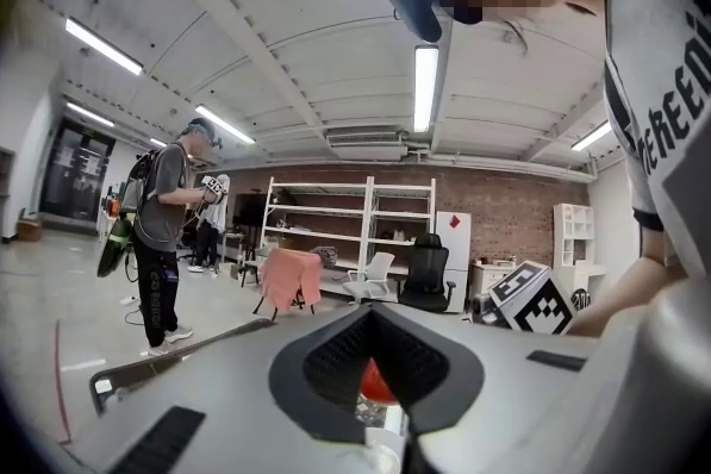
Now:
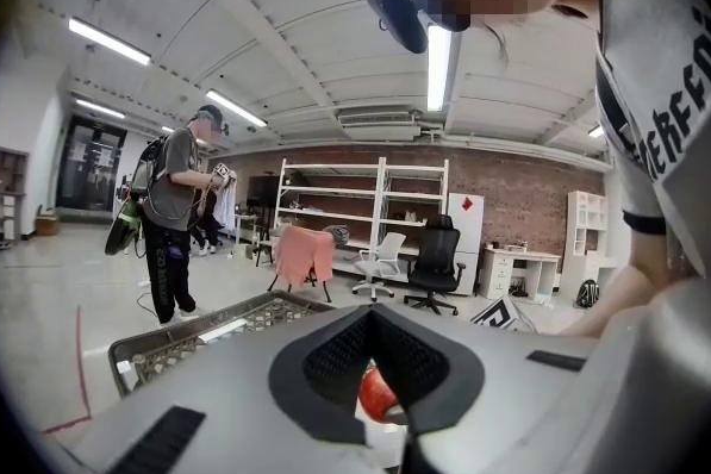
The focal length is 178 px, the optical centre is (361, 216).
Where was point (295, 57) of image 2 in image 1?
[286, 76]
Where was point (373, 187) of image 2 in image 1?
[361, 206]
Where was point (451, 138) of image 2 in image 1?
[438, 157]
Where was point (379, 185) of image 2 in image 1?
[367, 204]
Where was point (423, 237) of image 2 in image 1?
[412, 256]
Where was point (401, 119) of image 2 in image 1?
[389, 139]
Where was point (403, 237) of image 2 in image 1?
[391, 256]
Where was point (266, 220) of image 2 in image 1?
[252, 239]
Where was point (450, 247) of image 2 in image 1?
[440, 265]
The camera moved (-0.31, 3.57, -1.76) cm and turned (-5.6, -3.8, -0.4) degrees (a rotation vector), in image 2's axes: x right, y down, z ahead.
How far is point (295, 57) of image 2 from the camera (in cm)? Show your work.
Same point in image 1: (286, 76)
Lens distortion: too large to triangulate
Depth ~ 163.4 cm
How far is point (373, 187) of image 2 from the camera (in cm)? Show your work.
Same point in image 1: (361, 206)
Lens distortion: small
With the camera's turn undone = (361, 206) rotated by (5.6, 3.8, 0.4) degrees = (373, 188)
Disparity in y = 188 - 187 = 1 px, too small to triangulate
Depth ~ 326.2 cm
